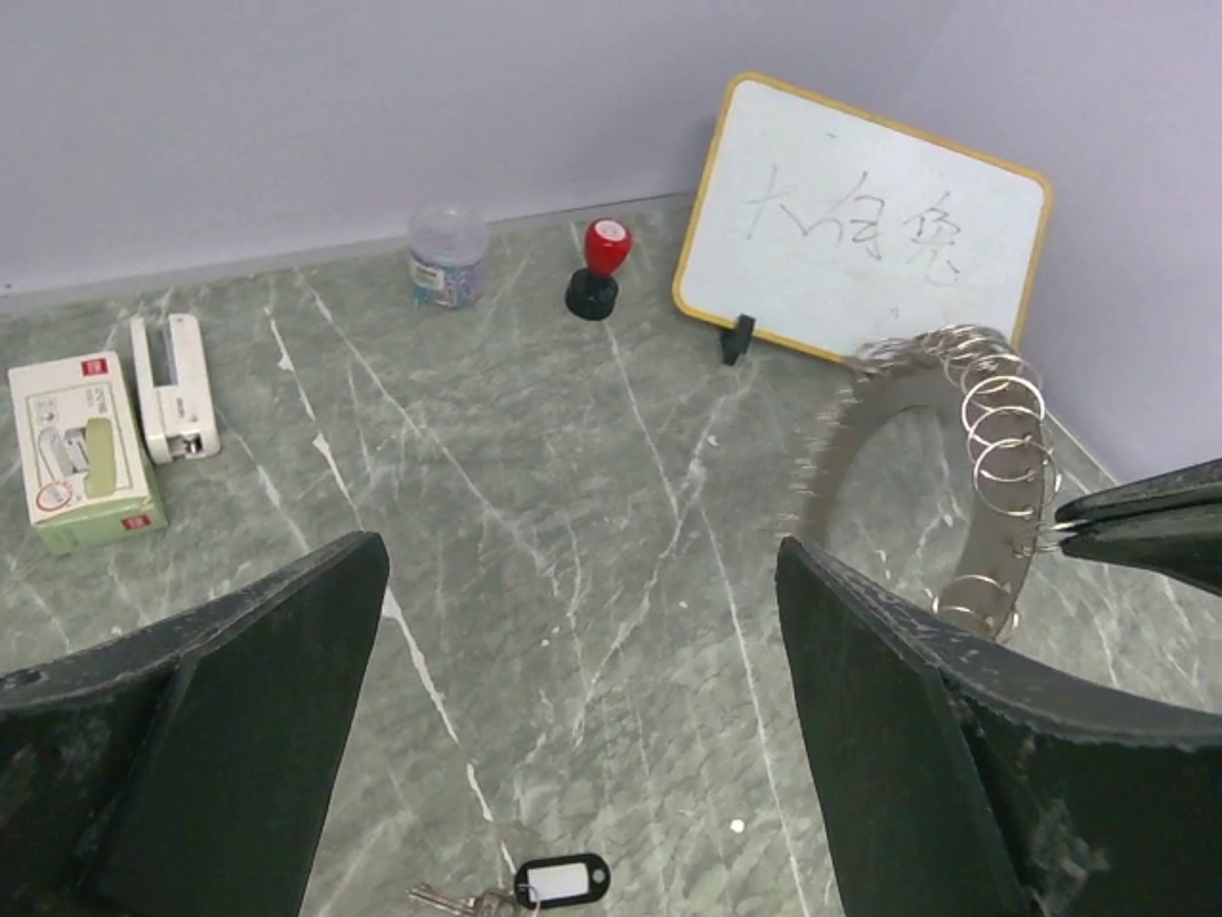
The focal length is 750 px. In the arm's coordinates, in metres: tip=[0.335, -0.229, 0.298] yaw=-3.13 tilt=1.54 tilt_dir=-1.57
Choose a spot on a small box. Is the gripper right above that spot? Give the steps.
Small box: pixel (90, 488)
Spot straight below the gripper: (476, 850)
Offset right in the image ≈ -0.222 m
Offset up in the image ≈ 0.149 m
Image right, in the arm's axes = (cos(yaw), sin(yaw)) = (cos(-3.13), sin(-3.13)) = (-1.000, -0.012)
Image up, in the arm's axes = (-sin(yaw), cos(yaw)) = (0.012, -1.000)
Move = offset right * image right + offset up * image up = -0.222 * (-1.000, -0.012) + 0.149 * (0.012, -1.000) = (0.224, -0.146) m
Goal = tip + move = (0.335, -0.229) + (0.224, -0.146) = (0.559, -0.375) m
Length of the move = sqrt(0.224^2 + (-0.146)^2) = 0.267 m
Lined up (within 0.02 m)? 0.267 >= 0.02, so no
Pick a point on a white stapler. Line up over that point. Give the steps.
White stapler: pixel (176, 411)
Spot straight below the gripper: (476, 850)
Offset right in the image ≈ -0.205 m
Offset up in the image ≈ 0.214 m
Image right, in the arm's axes = (cos(yaw), sin(yaw)) = (cos(-3.13), sin(-3.13)) = (-1.000, -0.012)
Image up, in the arm's axes = (-sin(yaw), cos(yaw)) = (0.012, -1.000)
Move = offset right * image right + offset up * image up = -0.205 * (-1.000, -0.012) + 0.214 * (0.012, -1.000) = (0.208, -0.212) m
Goal = tip + move = (0.335, -0.229) + (0.208, -0.212) = (0.543, -0.441) m
Length of the move = sqrt(0.208^2 + (-0.212)^2) = 0.297 m
Lined up before the move (within 0.02 m)? 0.297 >= 0.02, so no
